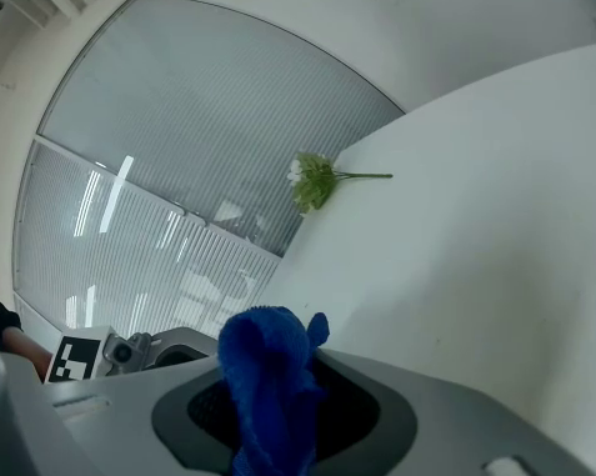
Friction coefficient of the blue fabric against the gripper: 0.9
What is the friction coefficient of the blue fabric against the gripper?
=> The friction coefficient is given as 0.9.
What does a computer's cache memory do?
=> It keeps recently or often used data close to the processor so that it can be reached faster.
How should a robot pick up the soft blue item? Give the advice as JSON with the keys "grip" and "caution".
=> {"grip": "pinch a fold of the fabric firmly", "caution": "keep loose ends from snagging on the gripper"}
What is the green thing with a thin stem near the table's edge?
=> It is a sprig of greenery with a pale flower, which may be artificial.
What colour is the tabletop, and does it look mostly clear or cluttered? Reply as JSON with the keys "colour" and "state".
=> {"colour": "white", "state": "mostly clear"}
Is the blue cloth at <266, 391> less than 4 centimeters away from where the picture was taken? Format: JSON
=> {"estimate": false}
